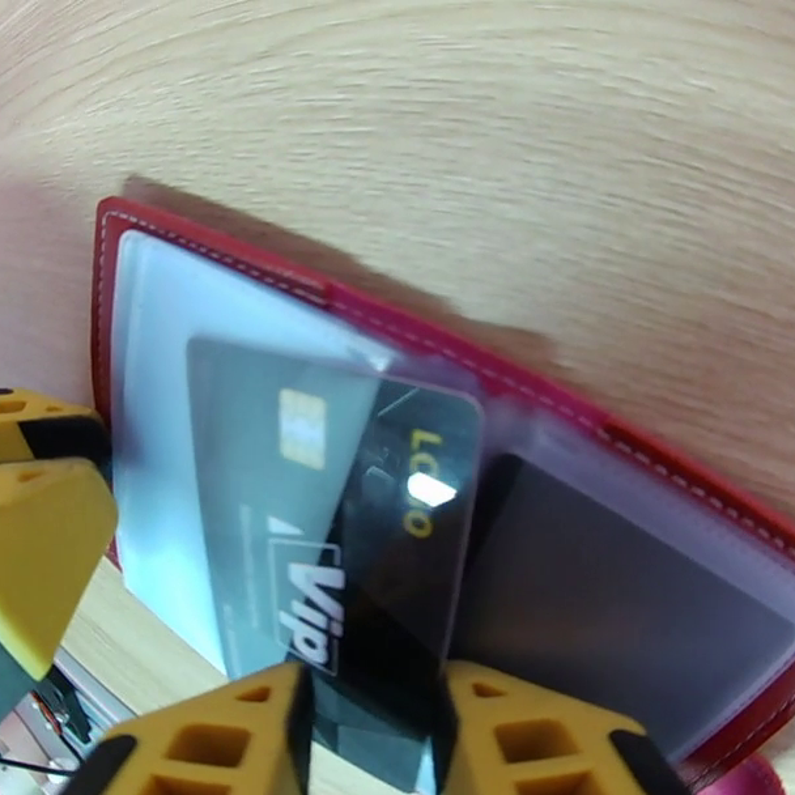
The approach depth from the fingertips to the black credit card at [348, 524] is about 7 millimetres.
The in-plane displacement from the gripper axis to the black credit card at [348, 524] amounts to 5 millimetres to the left and 33 millimetres up.
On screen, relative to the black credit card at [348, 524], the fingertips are lower.
